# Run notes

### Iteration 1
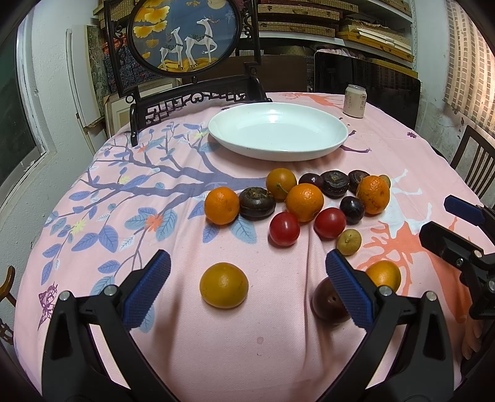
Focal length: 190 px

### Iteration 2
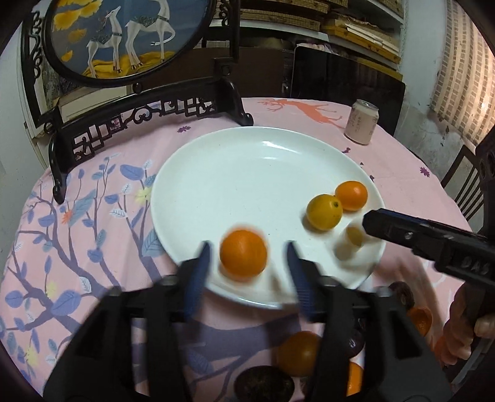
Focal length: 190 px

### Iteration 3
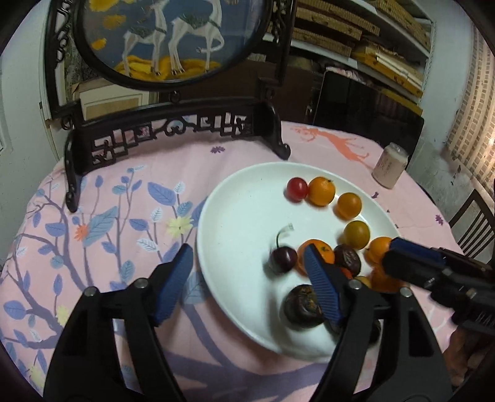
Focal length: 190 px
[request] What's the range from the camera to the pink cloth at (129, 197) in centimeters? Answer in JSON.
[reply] {"value_cm": 21.7}
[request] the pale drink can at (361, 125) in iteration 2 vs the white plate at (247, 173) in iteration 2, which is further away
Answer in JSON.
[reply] {"value": "pale drink can"}
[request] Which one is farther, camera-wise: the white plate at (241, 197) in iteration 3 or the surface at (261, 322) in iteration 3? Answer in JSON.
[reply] {"value": "white plate at (241, 197) in iteration 3"}
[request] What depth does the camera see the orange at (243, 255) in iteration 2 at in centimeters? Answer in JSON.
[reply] {"value_cm": 12.1}
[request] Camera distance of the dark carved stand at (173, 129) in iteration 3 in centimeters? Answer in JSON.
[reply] {"value_cm": 28.7}
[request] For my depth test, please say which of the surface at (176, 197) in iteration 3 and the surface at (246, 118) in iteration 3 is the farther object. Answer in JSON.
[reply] {"value": "surface at (246, 118) in iteration 3"}
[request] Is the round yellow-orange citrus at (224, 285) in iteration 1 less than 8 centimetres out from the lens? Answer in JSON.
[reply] {"value": false}
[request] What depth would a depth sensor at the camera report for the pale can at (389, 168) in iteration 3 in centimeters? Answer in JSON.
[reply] {"value_cm": 32.1}
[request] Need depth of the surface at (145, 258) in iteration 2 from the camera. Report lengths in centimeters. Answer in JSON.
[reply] {"value_cm": 15.3}
